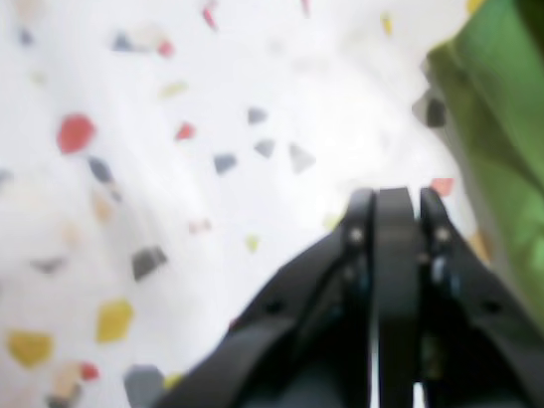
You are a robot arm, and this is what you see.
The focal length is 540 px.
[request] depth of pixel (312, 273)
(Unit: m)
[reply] 0.095 meters
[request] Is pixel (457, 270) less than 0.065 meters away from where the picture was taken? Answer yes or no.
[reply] no
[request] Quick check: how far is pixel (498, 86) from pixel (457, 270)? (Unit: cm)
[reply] 10.3 centimeters
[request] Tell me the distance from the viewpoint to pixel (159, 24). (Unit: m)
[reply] 0.199 meters
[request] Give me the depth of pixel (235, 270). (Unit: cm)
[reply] 18.7 centimeters
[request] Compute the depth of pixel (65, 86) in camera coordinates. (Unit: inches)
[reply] 7.7 inches
